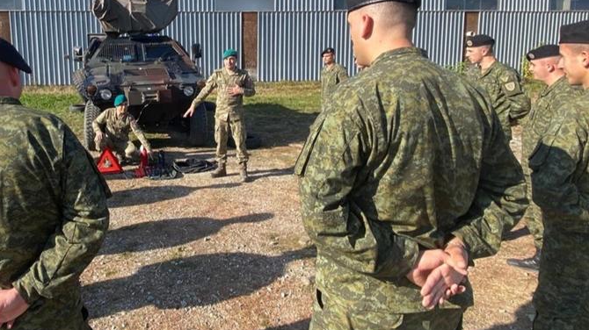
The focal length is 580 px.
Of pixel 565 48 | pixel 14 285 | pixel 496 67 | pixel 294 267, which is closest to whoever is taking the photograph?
pixel 14 285

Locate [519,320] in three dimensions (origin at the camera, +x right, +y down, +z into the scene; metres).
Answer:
(1.42, 1.01, 3.94)

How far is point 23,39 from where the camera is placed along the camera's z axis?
52.7 feet

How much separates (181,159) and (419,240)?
6667mm

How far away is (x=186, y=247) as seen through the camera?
495cm

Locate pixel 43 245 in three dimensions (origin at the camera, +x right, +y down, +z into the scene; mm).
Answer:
(-807, 257, 1771)

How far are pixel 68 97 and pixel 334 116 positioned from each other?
14698mm

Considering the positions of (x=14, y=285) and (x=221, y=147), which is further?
(x=221, y=147)

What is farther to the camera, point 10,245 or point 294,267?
point 294,267

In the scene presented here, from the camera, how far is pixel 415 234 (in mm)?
1868

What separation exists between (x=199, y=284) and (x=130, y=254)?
857 millimetres

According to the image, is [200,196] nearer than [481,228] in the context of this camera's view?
No

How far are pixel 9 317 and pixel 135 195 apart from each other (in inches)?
196

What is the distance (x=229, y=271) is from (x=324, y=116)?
2.93 meters

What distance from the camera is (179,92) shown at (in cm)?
807

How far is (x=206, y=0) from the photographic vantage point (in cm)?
1756

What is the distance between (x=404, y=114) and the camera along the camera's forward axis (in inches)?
69.4

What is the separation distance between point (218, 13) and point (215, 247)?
1389 cm

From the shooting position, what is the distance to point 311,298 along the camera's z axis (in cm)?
409

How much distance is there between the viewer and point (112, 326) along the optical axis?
11.6 ft

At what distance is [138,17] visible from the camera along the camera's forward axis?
10.4 m

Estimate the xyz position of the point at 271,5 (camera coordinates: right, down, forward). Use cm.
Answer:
(-77, -485, 1822)

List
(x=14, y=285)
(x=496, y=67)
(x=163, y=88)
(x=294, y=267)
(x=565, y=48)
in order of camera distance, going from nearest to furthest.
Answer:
(x=14, y=285), (x=565, y=48), (x=294, y=267), (x=496, y=67), (x=163, y=88)
